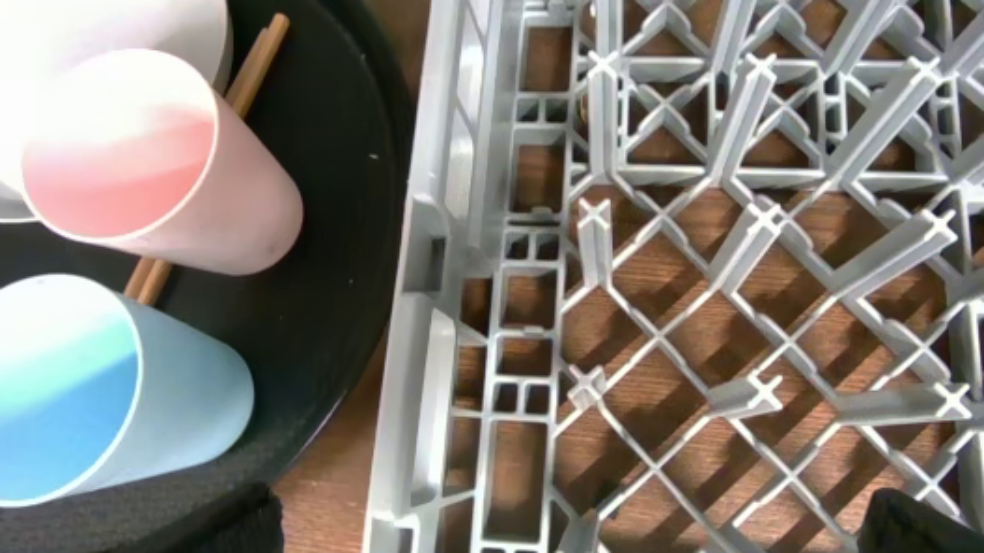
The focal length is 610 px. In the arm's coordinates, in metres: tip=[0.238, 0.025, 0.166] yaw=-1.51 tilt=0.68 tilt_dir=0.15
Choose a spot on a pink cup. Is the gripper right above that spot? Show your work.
Pink cup: at (155, 178)
Where the gripper would land: (594, 472)
Offset right in the picture ≈ -0.195 m
Offset up in the picture ≈ 0.125 m
Picture right, in the arm's axes = (cos(yaw), sin(yaw)) = (cos(-1.51), sin(-1.51)) = (0.061, -0.998)
Picture up, in the arm's axes = (-sin(yaw), cos(yaw)) = (0.998, 0.061)
Move = offset right · picture right + offset up · picture up = -0.195 · (0.061, -0.998) + 0.125 · (0.998, 0.061) = (0.113, 0.202) m
Target = tip + move = (0.238, 0.025) + (0.113, 0.202) = (0.351, 0.227) m
Length of the move = √(0.113² + 0.202²) = 0.231 m
Lined up (within 0.02 m)? 0.231 ≥ 0.02, so no
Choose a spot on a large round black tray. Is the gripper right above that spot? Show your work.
Large round black tray: at (301, 314)
Where the gripper would land: (594, 472)
Offset right in the picture ≈ -0.142 m
Offset up in the picture ≈ 0.072 m
Picture right, in the arm's axes = (cos(yaw), sin(yaw)) = (cos(-1.51), sin(-1.51)) = (0.061, -0.998)
Picture up, in the arm's axes = (-sin(yaw), cos(yaw)) = (0.998, 0.061)
Move = offset right · picture right + offset up · picture up = -0.142 · (0.061, -0.998) + 0.072 · (0.998, 0.061) = (0.063, 0.146) m
Target = tip + move = (0.238, 0.025) + (0.063, 0.146) = (0.301, 0.171) m
Length of the move = √(0.063² + 0.146²) = 0.159 m
Lined up (within 0.02 m)? 0.159 ≥ 0.02, so no
